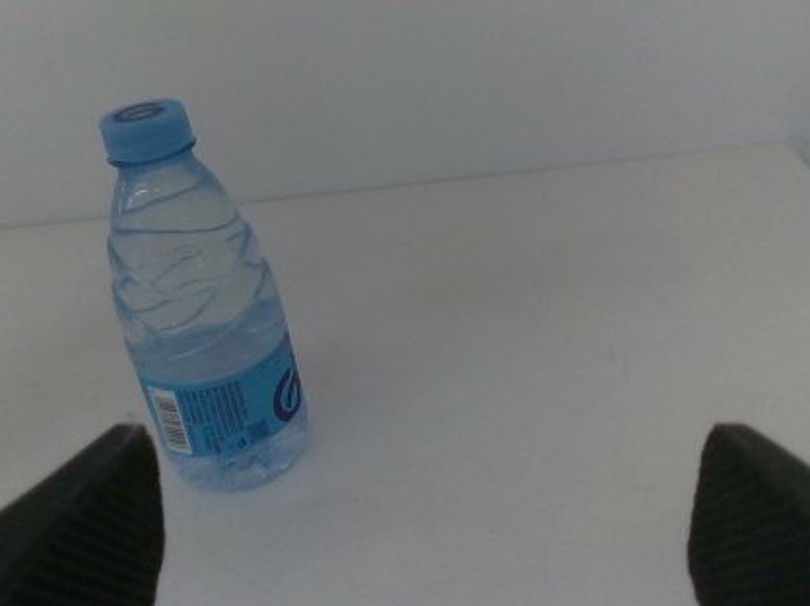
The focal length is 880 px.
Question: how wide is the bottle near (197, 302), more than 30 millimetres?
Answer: Yes

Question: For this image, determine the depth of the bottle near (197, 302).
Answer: About 33.9 centimetres

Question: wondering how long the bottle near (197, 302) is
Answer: About 16.6 centimetres

